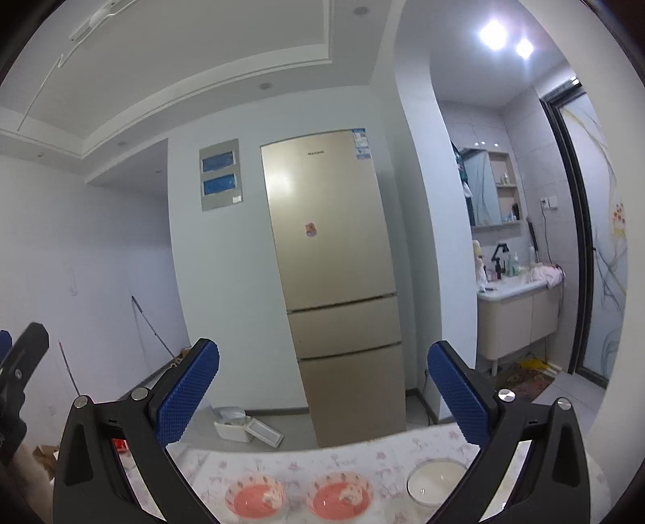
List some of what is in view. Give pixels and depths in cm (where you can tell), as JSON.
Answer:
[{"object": "counter", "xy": [323, 455], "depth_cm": 47.1}, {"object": "white bowl", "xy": [435, 480]}]

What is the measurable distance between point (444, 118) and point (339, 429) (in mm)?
2301

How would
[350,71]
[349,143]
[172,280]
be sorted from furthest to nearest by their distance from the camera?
[172,280] > [350,71] > [349,143]

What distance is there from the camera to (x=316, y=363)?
3.729 feet

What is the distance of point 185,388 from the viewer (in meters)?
0.073

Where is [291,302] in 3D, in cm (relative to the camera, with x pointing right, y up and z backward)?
(-13.7, -15.6, -112.9)

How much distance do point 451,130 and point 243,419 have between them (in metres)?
2.625

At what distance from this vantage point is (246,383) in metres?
1.702

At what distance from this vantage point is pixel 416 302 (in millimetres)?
1567

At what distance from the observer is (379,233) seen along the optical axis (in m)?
1.098

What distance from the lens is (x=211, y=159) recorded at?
1.589 m

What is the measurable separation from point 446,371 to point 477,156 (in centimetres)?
206.7

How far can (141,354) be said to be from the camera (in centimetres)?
225.9

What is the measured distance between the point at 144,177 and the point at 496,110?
370.4 centimetres

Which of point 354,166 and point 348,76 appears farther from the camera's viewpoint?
point 348,76

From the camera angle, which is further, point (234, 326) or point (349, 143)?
point (234, 326)

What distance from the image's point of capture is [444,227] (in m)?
1.152

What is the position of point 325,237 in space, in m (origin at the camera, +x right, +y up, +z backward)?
(0.016, 0.141, -1.106)
